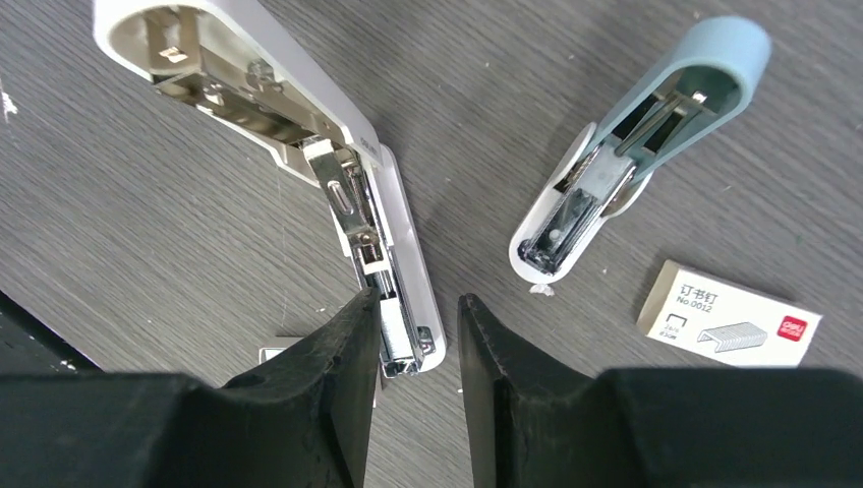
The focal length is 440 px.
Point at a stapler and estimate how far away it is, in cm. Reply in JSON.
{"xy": [693, 90], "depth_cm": 11.1}
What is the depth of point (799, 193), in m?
0.167
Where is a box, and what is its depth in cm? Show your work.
Location: (705, 315)
Opposite edges: (714, 359), (741, 287)
Size in the image = sqrt((741 - 714)^2 + (359 - 287)^2) = 77 px
True size: about 2.9 cm
Distance from the camera = focal length * true size / size in the image = 440 * 2.9 / 77 = 16.6 cm
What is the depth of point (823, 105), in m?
0.160
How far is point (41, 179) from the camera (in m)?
0.227
